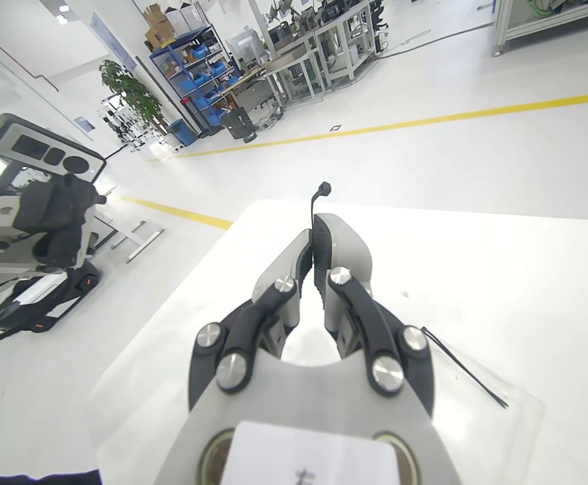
Locate any table with one point. [460, 275]
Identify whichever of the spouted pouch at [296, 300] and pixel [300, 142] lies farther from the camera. Can't see any spouted pouch.
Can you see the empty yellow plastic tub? No.
